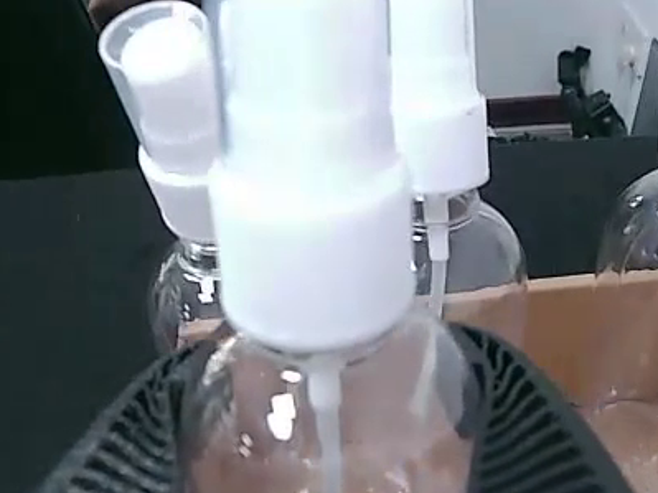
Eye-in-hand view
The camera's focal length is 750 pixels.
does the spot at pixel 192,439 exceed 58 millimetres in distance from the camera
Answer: Yes.
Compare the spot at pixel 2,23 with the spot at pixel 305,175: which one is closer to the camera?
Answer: The spot at pixel 305,175.
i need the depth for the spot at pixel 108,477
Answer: ~95 millimetres.
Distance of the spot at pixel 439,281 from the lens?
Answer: ~163 millimetres.
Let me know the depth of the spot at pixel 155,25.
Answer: ~125 millimetres.
